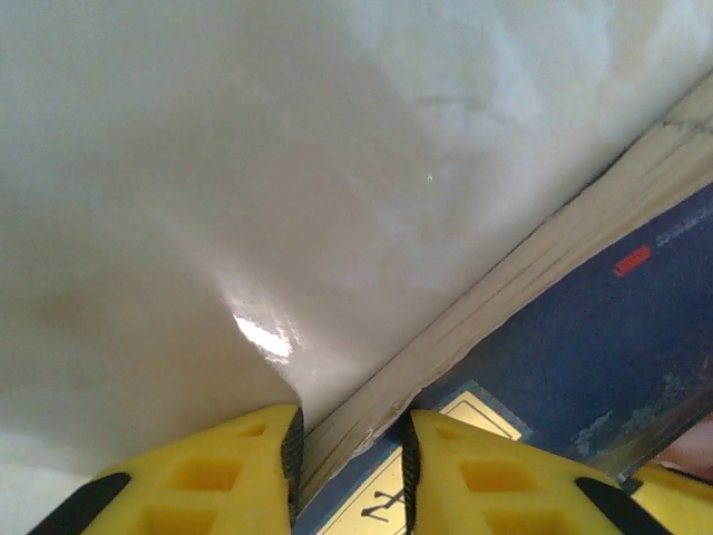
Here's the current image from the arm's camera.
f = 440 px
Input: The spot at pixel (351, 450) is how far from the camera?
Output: The depth at the spot at pixel (351, 450) is 8.7 cm.
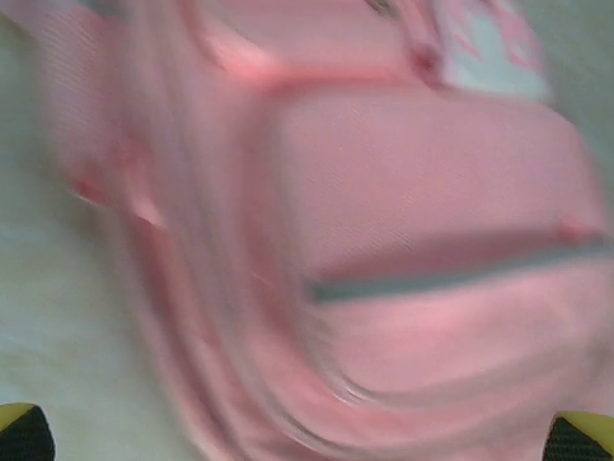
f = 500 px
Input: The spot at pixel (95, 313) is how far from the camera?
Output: The depth at the spot at pixel (95, 313) is 28.6 cm.
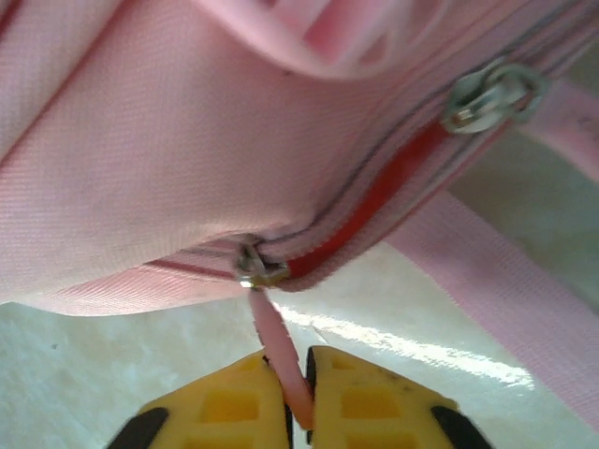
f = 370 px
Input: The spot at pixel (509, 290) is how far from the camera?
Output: The depth at the spot at pixel (509, 290) is 10.7 cm.
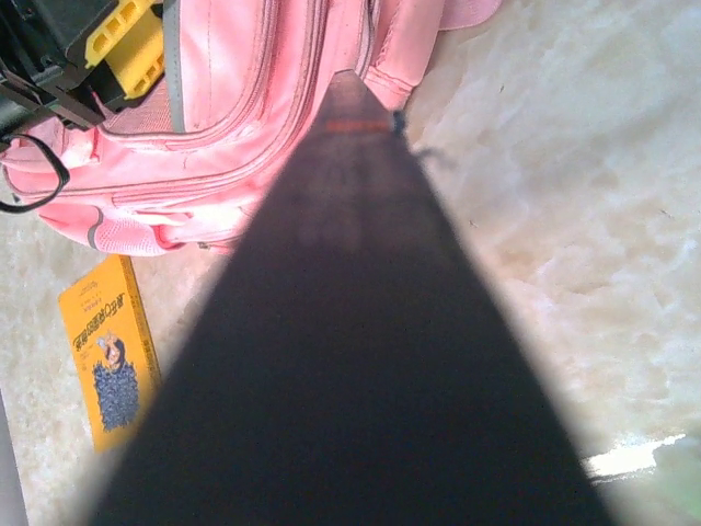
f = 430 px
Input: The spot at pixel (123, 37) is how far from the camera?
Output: The depth at the spot at pixel (123, 37) is 26.8 cm.
